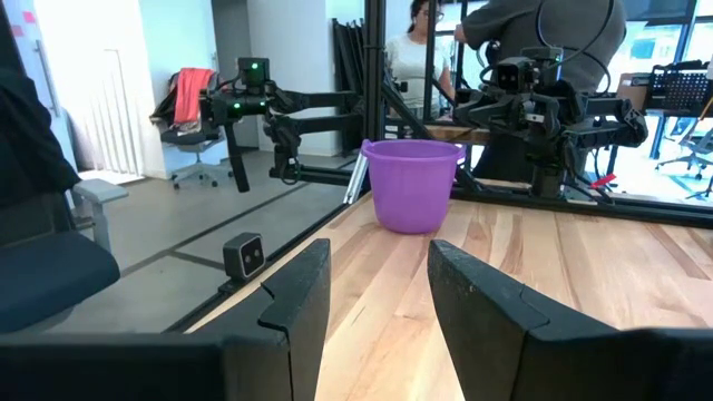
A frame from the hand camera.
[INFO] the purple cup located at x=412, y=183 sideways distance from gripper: right 7.4 centimetres
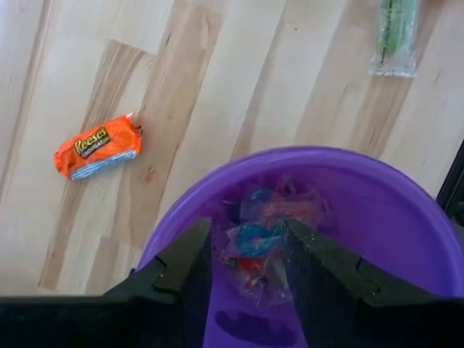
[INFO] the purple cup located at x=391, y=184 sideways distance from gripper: right 6.8 centimetres
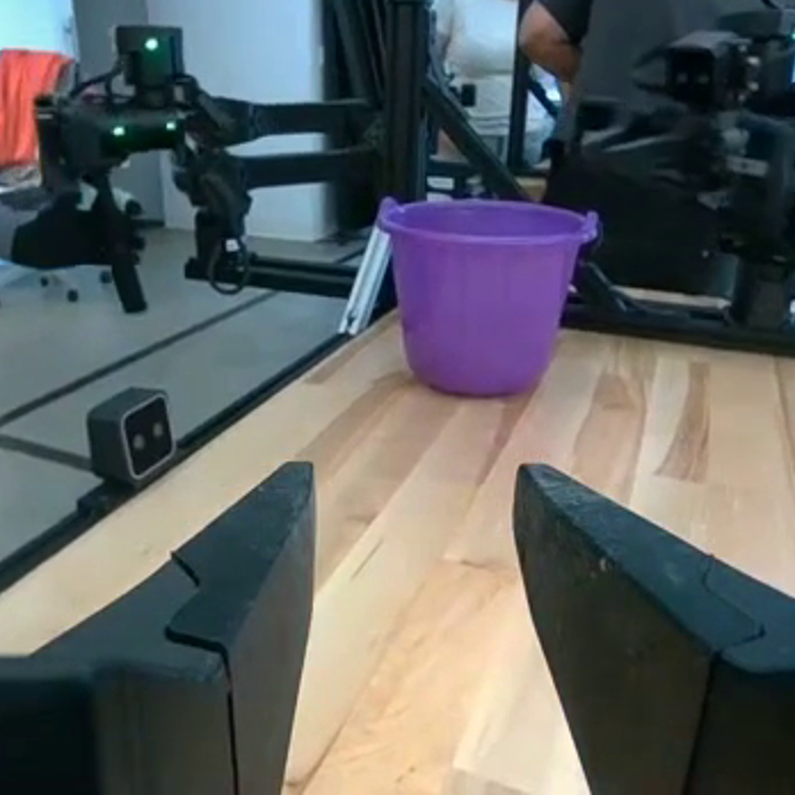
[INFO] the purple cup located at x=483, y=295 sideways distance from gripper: right 7.3 centimetres
